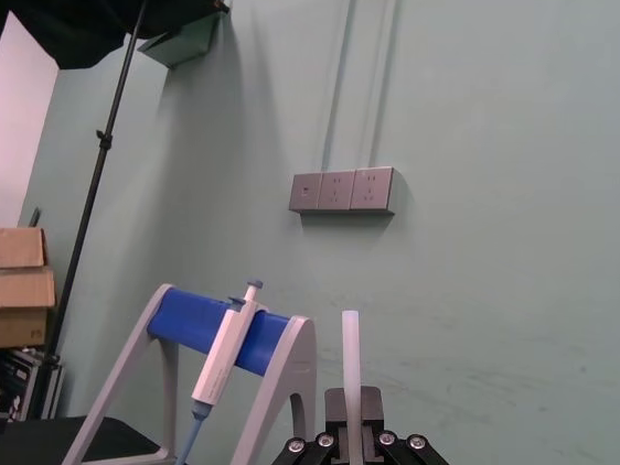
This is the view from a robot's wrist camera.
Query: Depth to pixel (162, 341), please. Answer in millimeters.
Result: 661 mm
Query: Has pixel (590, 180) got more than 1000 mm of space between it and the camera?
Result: No
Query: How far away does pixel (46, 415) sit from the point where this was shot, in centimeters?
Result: 158 cm
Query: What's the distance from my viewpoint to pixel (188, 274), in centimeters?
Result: 128 cm
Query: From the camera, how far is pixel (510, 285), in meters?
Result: 0.69 m
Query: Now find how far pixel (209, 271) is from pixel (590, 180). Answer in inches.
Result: 37 in
